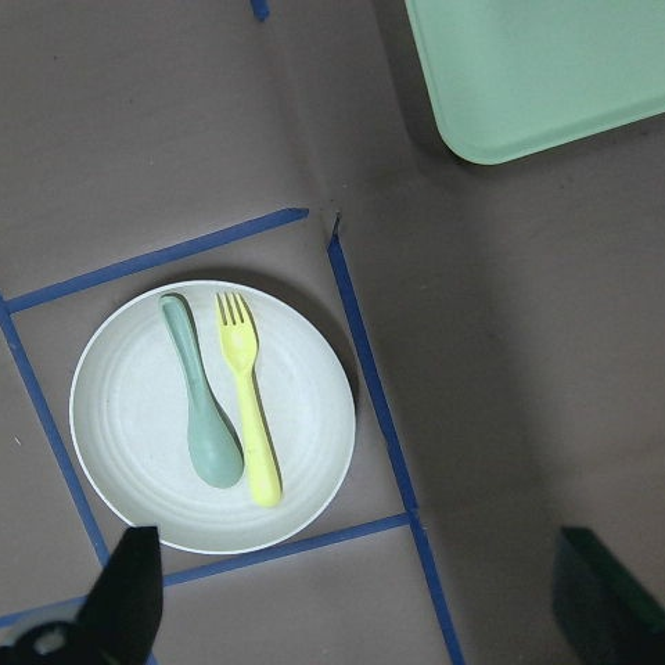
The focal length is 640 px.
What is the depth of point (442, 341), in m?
0.455
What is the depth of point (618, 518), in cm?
47.9
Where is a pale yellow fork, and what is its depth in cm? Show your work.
Position in the image: (238, 340)
Edge pixels: (231, 292), (265, 507)
Apparent size = √((265 - 231)² + (507 - 292)²) = 218 px
Real size ≈ 16.1 cm
Depth = focal length · real size / apparent size = 640 · 16.1 / 218 = 47.3 cm
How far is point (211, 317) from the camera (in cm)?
45.4
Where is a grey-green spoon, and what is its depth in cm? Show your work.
Position in the image: (214, 449)
Edge pixels: (162, 295), (226, 487)
Apparent size = √((226 - 162)² + (487 - 295)²) = 202 px
Real size ≈ 15.1 cm
Depth = focal length · real size / apparent size = 640 · 15.1 / 202 = 47.8 cm
